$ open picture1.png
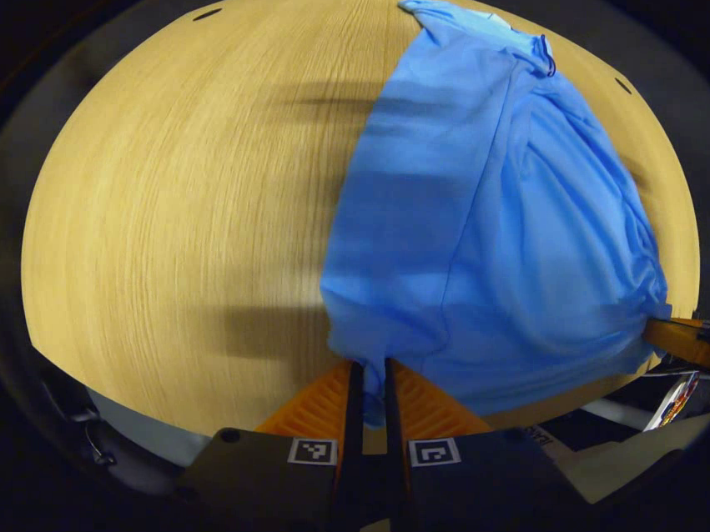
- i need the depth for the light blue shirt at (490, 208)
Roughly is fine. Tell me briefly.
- About 15 centimetres from the camera.
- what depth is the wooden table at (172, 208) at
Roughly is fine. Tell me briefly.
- I'd say 17 centimetres.
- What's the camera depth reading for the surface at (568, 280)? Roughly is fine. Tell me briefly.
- Close to 16 centimetres.
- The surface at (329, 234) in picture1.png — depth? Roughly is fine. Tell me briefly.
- About 17 centimetres.
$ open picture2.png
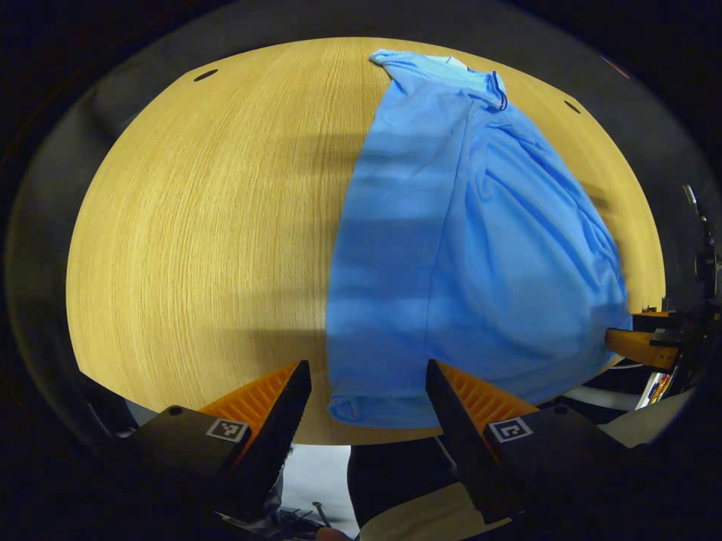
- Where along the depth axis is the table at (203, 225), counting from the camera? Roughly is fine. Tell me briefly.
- Depth: 20 centimetres.
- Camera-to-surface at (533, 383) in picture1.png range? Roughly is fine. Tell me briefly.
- Estimated at 15 centimetres.
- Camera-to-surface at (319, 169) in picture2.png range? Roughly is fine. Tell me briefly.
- 20 centimetres from the camera.
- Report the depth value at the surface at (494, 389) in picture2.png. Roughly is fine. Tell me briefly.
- 10 centimetres.
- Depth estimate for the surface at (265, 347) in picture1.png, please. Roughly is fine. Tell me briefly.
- 16 centimetres or so.
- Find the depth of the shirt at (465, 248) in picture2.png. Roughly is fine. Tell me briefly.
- About 20 centimetres from the camera.
